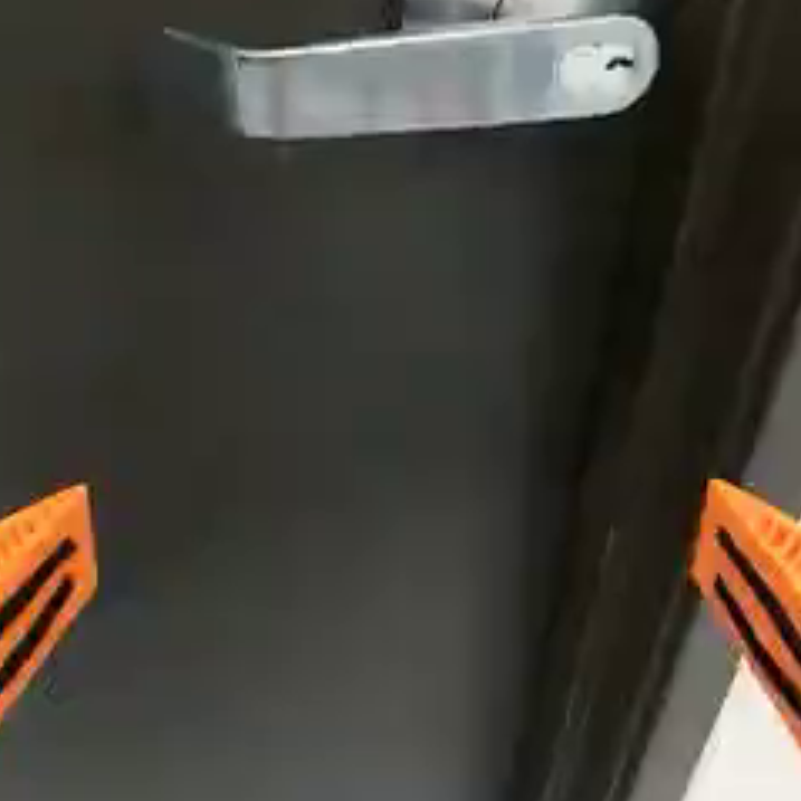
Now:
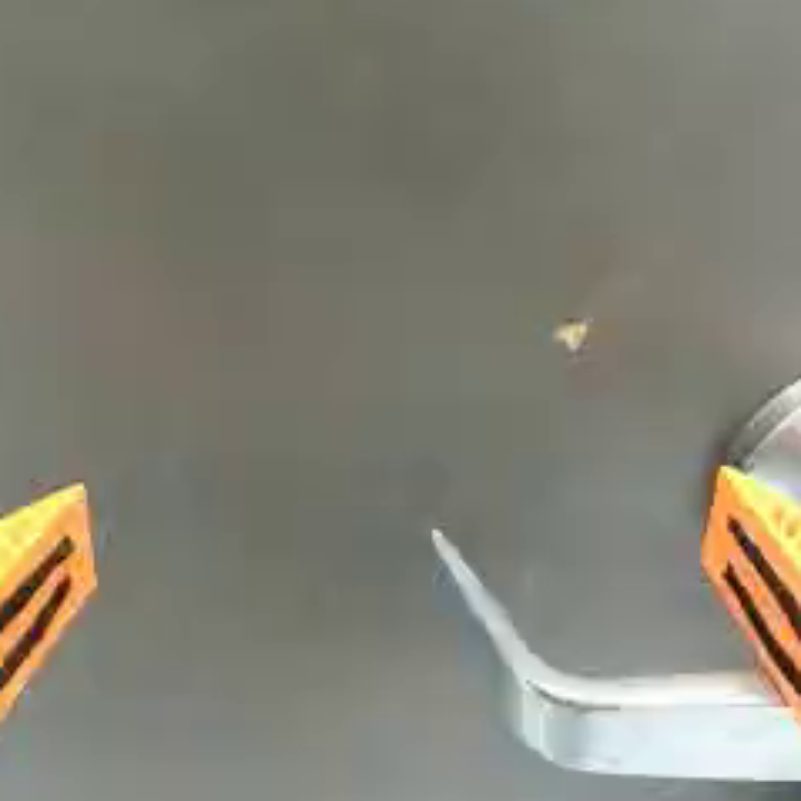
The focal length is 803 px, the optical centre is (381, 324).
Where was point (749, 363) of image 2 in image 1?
out of view
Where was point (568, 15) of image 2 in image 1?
out of view
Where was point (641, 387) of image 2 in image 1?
out of view
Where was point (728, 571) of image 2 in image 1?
on the gripper
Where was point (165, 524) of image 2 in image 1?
out of view
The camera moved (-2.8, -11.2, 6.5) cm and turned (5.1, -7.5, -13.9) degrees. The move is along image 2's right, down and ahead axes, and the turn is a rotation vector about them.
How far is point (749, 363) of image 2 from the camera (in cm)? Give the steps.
Same point in image 1: out of view, so can't triangulate
Depth by eye ≈ 19.7 cm
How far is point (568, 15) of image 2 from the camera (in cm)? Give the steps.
Same point in image 1: out of view, so can't triangulate
Depth by eye ≈ 16.1 cm
